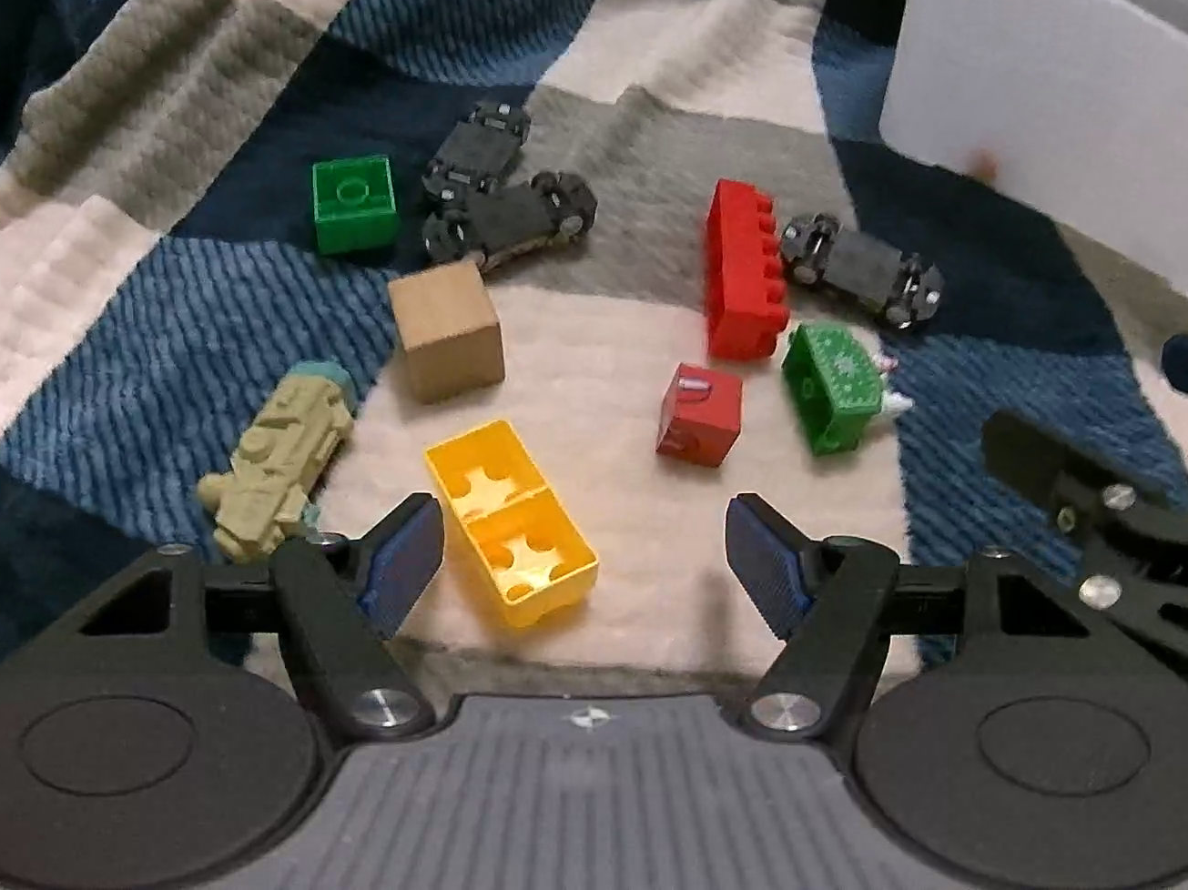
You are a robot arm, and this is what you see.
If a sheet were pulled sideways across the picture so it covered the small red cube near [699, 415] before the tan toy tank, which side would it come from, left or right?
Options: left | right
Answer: right
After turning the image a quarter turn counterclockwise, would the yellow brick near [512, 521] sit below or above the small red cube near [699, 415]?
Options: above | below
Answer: below
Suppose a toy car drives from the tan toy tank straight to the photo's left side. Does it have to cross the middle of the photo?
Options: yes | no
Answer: no
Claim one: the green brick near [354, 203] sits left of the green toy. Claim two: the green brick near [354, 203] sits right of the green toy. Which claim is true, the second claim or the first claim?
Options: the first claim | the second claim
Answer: the first claim
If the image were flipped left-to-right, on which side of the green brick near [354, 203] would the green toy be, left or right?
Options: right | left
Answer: left
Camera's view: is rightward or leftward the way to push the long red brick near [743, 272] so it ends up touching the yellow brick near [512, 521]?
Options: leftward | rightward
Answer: leftward
